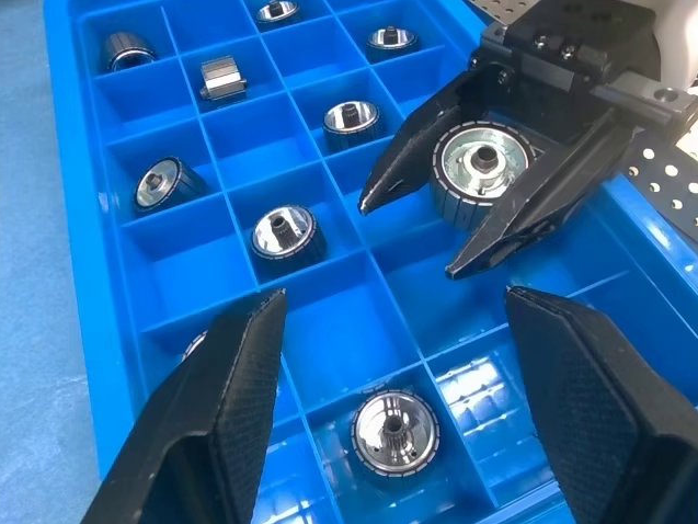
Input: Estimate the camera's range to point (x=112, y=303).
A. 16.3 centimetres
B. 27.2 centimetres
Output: A.
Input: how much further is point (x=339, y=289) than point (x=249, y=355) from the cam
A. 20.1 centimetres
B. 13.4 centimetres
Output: B.
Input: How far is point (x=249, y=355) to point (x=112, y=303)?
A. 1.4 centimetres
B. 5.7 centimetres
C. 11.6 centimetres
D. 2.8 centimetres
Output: C.
